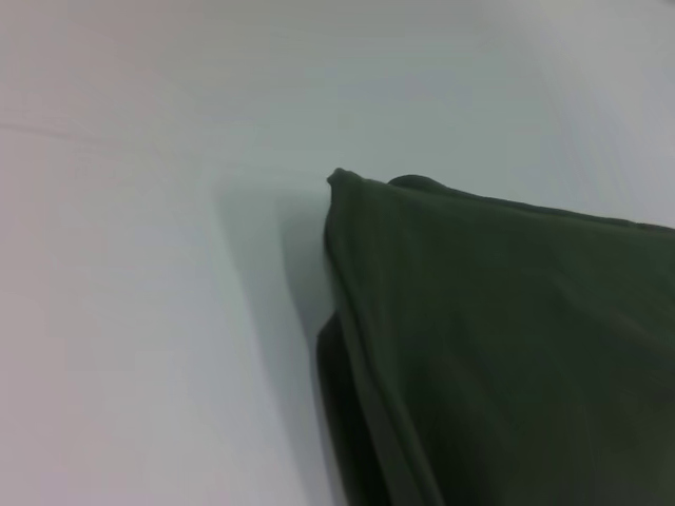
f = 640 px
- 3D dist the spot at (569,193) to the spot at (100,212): 28.1 cm
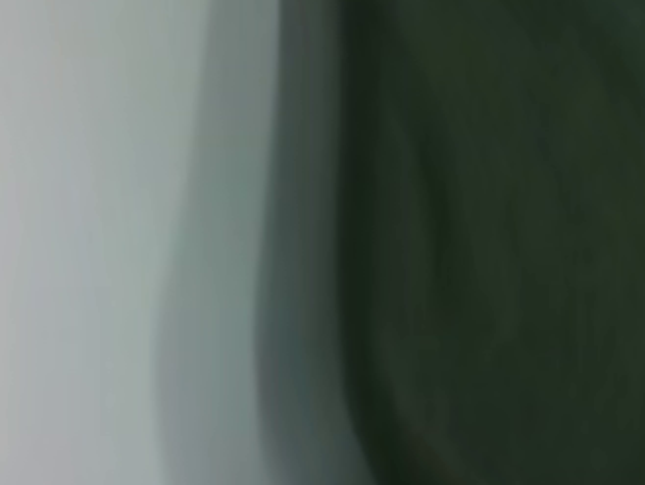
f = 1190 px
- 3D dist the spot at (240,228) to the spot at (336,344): 2.4 cm
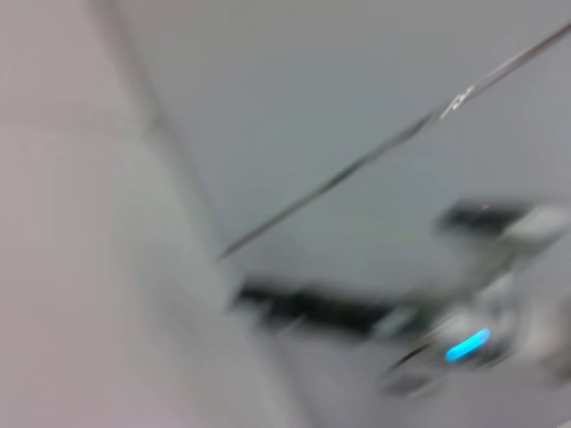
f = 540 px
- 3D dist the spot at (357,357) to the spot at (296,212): 18.8 cm
